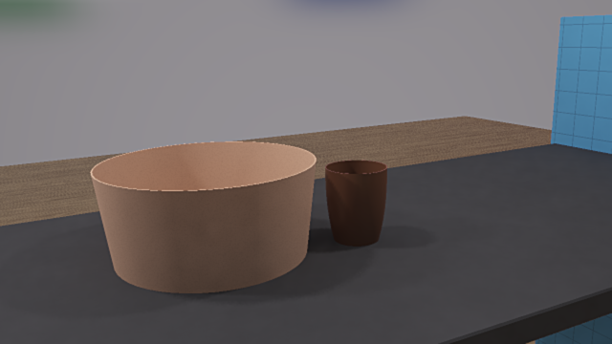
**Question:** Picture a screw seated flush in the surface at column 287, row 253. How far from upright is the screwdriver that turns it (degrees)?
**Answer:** 83

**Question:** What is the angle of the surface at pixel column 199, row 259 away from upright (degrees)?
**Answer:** 7

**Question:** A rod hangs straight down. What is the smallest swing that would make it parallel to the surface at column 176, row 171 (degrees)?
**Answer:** 7

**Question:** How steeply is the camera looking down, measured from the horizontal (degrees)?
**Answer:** 14

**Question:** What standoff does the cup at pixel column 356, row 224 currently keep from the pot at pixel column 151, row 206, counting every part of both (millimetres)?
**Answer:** 17

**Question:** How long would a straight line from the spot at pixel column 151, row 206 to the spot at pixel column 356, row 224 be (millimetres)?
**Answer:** 250

